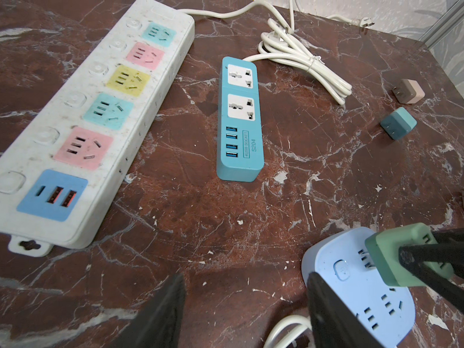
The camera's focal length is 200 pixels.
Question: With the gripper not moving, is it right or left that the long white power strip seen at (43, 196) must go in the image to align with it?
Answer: right

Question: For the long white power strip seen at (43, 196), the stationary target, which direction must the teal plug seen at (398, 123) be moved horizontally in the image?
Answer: left

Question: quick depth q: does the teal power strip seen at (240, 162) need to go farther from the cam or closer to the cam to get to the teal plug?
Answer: farther

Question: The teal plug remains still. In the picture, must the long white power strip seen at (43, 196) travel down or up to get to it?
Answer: up

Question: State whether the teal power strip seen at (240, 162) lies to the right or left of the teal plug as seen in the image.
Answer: left

